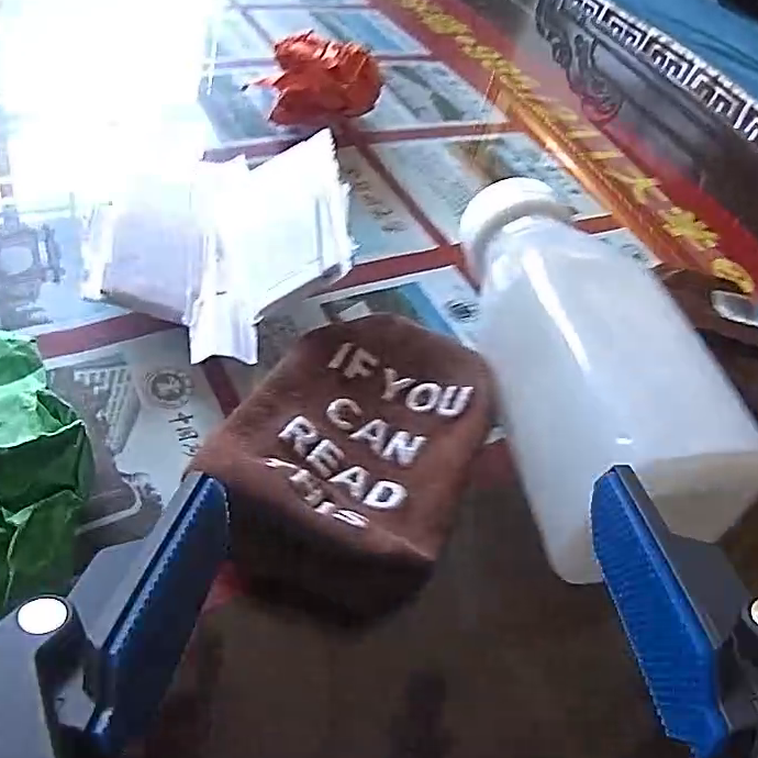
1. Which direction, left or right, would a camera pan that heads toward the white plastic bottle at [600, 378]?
right
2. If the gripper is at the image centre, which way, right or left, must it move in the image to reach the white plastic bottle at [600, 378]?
right
